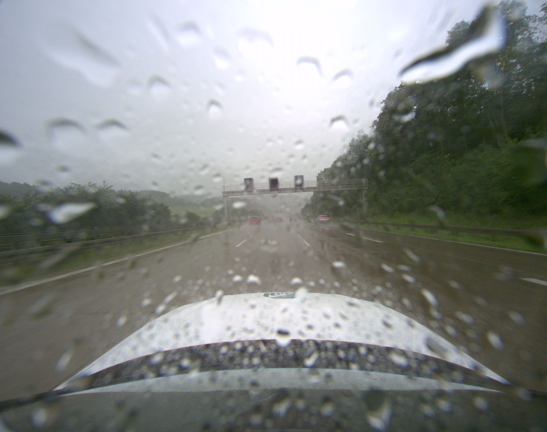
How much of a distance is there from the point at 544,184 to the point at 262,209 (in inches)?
1128

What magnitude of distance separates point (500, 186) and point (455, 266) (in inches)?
469

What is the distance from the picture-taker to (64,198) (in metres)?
31.9

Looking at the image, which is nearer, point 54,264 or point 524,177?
point 54,264

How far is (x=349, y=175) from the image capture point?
56571 millimetres

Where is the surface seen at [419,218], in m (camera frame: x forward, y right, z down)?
(21.16, 14.65, 0.39)

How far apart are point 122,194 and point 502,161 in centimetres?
5420

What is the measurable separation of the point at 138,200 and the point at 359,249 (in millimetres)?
50154

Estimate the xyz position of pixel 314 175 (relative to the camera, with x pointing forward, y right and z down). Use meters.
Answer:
(33.19, 5.99, -6.30)

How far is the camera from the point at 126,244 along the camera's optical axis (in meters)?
10.5

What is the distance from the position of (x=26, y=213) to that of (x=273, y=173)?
107ft

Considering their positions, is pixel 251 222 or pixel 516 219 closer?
pixel 516 219

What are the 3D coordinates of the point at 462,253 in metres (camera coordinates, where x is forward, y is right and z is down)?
(7.68, 6.96, 1.43)

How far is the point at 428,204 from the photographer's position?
2061cm

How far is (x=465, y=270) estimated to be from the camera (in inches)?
215

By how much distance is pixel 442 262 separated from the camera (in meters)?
6.52

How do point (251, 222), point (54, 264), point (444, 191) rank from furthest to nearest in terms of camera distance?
1. point (251, 222)
2. point (444, 191)
3. point (54, 264)

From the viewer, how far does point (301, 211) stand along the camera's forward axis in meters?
33.8

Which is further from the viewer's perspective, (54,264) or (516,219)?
(516,219)

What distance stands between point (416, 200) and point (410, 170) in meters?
8.43

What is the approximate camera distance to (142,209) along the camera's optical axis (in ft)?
154

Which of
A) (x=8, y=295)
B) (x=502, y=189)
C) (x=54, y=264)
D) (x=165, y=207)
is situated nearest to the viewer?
(x=8, y=295)

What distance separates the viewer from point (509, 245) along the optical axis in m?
8.90
